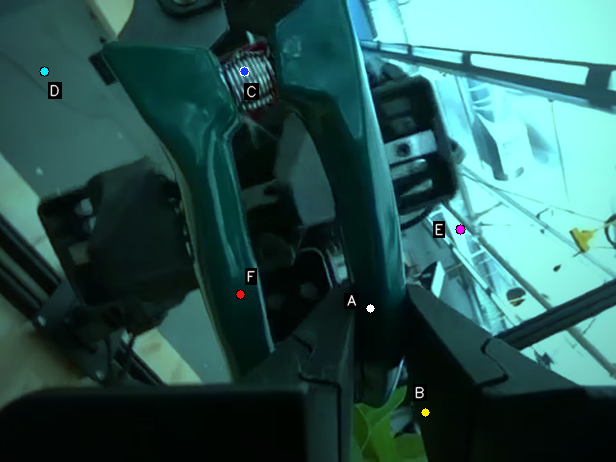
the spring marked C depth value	9 centimeters
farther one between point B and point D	point D
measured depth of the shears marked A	9 centimeters
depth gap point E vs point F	458 centimeters
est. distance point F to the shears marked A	3 centimeters
